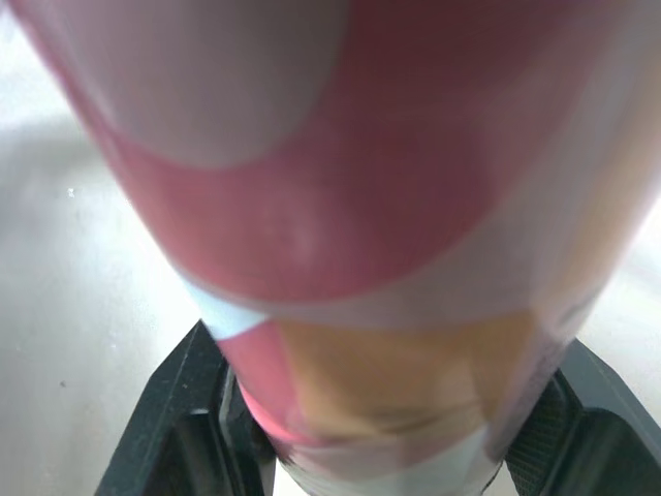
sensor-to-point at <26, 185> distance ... 8.9 in.
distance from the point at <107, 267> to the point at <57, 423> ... 2.7 in.
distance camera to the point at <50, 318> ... 6.1 in.
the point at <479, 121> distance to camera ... 1.6 in.
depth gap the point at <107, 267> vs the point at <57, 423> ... 1.9 in.
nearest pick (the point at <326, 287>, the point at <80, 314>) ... The point at <326, 287>.
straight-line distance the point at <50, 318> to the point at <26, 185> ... 4.5 in.
